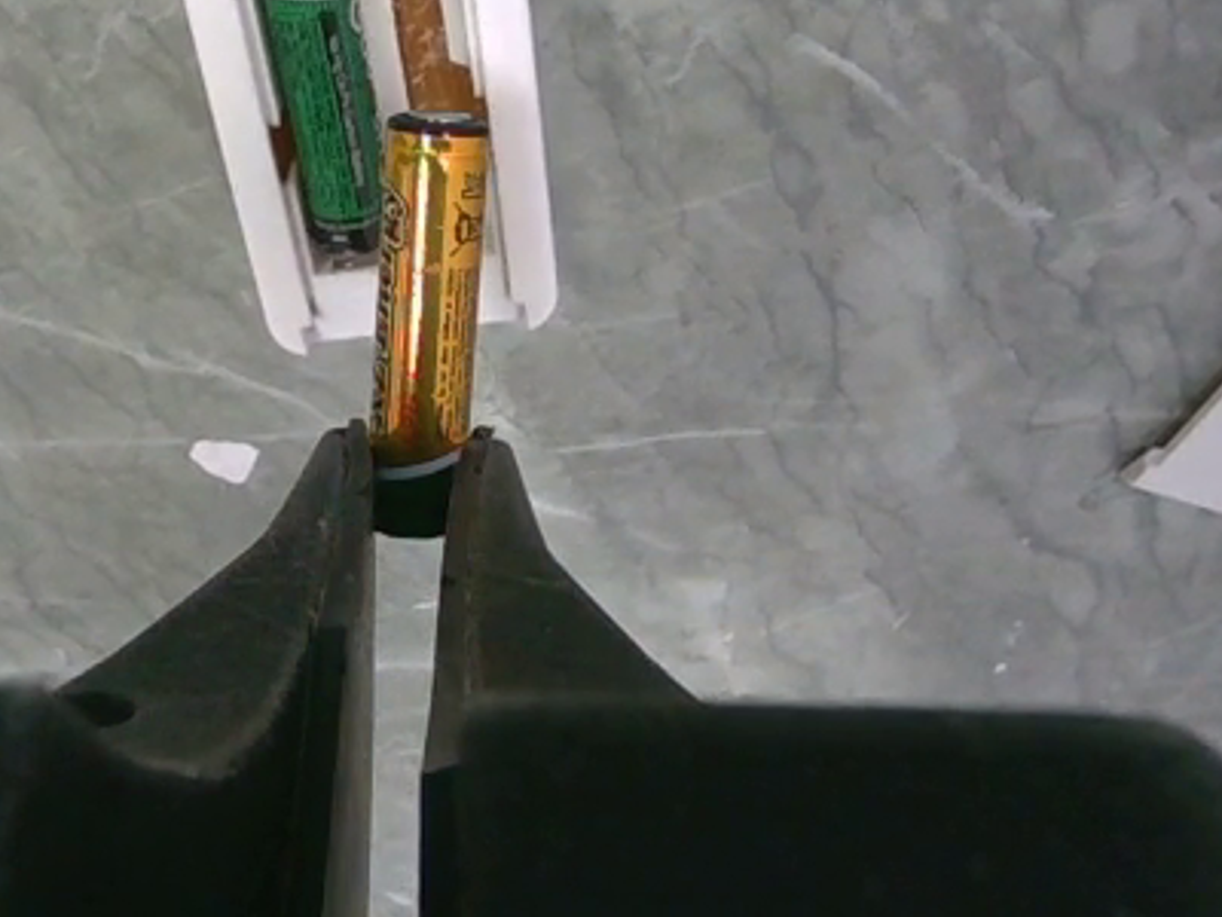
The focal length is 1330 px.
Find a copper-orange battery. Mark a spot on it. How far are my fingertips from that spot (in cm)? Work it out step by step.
Where the fingertips would meet: pixel (421, 466), depth ~ 14.9 cm
Copper-orange battery: pixel (435, 169), depth ~ 12.5 cm
Ahead = object depth - fingertip depth = 12.5 - 14.9 = -2.4 cm
Right of the fingertips ~ 0.2 cm
Down from the fingertips ~ -3.1 cm
Straight-line distance = sqrt(ahead**2 + right**2 + down**2) = sqrt((-2.4)**2 + 0.2**2 + (-3.1)**2) = 3.9 cm
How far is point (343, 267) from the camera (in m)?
0.156
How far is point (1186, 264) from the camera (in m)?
0.183
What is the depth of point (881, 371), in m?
0.193
